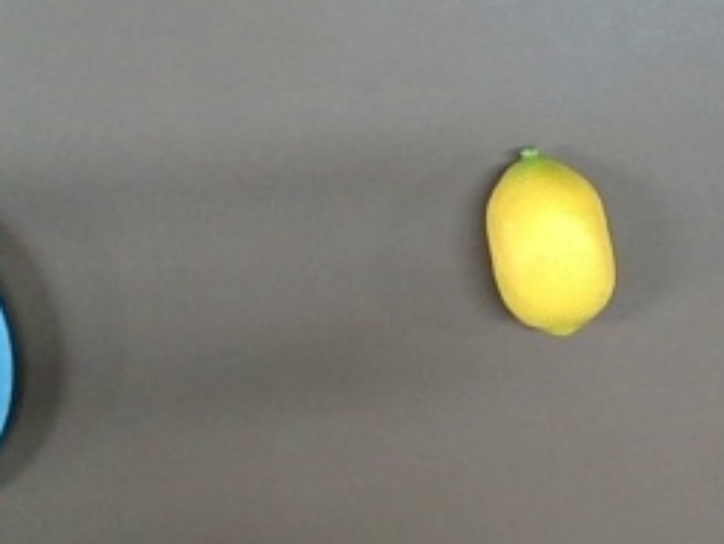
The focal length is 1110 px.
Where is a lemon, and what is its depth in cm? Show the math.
Location: (548, 221)
Edge pixels: (534, 151), (565, 334)
Span in pixels = sqrt((565 - 534)**2 + (334 - 151)**2) = 186 px
Physical span ~ 9.1 cm
Distance = focal length * physical span / span in pixels = 1110 * 9.1 / 186 = 54.3 cm
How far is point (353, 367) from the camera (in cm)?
59.8
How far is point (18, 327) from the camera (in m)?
0.598
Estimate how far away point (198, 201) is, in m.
0.581
